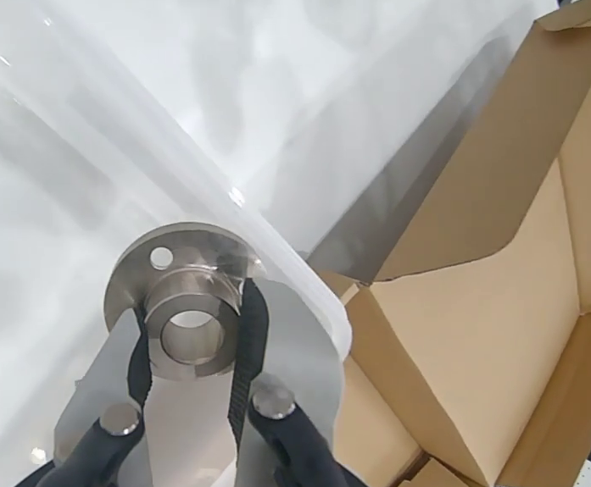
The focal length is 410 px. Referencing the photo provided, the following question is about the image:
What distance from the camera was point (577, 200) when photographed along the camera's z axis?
15.51 inches

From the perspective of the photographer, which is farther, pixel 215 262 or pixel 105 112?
pixel 105 112

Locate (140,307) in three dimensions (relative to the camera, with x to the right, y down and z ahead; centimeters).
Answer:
(-4.7, 2.0, 11.6)

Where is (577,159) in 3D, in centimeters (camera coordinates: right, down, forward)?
(22.1, -6.4, 36.6)

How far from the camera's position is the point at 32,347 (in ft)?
0.614

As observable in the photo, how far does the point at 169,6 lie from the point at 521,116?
0.593 feet

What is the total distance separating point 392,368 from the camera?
29.5cm

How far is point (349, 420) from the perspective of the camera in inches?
13.94

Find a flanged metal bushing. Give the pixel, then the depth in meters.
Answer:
(153, 271), 0.116 meters

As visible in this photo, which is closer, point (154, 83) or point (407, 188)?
point (154, 83)

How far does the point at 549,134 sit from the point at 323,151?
0.113 meters

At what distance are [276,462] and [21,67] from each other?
18.5 cm

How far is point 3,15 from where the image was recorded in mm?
152

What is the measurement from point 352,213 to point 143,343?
0.211 metres

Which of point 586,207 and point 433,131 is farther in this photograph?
point 586,207

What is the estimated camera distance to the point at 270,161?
9.63 inches

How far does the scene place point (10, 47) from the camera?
0.156 metres

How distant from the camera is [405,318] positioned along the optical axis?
9.68 inches
